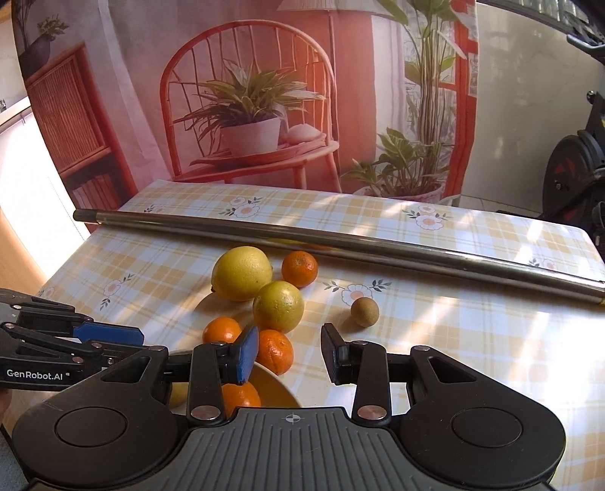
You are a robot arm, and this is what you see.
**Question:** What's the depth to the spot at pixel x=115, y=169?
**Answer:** The depth is 22.3 inches.

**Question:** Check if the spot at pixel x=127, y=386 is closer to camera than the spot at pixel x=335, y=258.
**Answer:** yep

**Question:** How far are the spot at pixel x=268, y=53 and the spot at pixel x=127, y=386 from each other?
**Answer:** Straight line: 25.4 inches.

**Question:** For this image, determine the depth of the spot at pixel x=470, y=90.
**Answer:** Close to 23.6 inches.

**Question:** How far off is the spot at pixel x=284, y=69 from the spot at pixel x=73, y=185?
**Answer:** Roughly 23.2 inches in a straight line.

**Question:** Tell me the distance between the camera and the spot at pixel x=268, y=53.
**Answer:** Around 19.1 inches.

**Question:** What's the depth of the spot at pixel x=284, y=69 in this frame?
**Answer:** It's 20.3 inches away.

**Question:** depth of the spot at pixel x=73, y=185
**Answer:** It's about 21.5 inches away.

